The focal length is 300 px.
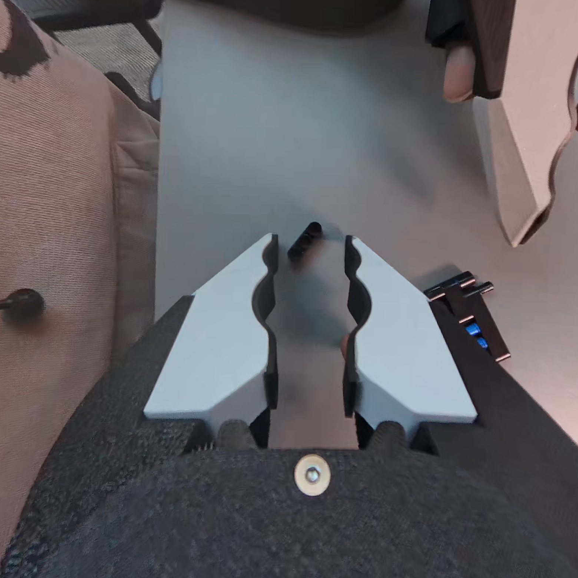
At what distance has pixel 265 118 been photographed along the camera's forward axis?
0.514ft

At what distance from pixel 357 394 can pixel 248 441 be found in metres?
0.029

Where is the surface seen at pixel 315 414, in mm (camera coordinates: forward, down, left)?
(161, 64, -15)

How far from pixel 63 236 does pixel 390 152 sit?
15.4cm

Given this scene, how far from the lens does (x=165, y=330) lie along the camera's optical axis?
0.283 feet

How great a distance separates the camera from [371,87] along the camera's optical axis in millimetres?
149

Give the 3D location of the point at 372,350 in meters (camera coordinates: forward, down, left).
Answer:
(0.077, 0.015, -0.022)

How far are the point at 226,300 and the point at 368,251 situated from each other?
2.24 inches

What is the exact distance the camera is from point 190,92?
161 millimetres

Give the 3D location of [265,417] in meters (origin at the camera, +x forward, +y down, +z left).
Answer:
(0.163, 0.065, 0.011)

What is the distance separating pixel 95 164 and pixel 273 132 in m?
0.085

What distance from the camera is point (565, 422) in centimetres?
14.5

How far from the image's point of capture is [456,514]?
0.151 ft

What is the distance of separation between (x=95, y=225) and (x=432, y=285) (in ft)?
0.529

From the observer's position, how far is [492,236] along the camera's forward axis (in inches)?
5.69

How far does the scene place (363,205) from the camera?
0.152 meters

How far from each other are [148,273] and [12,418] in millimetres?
78

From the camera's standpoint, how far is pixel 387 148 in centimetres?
14.9
